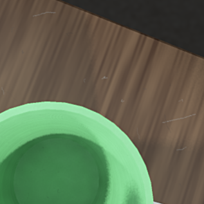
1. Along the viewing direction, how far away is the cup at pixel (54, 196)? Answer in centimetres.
20.4 centimetres
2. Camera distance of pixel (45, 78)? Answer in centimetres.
21.5 centimetres
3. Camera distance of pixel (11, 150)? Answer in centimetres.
17.7 centimetres
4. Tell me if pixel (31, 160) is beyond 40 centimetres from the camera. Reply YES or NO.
NO
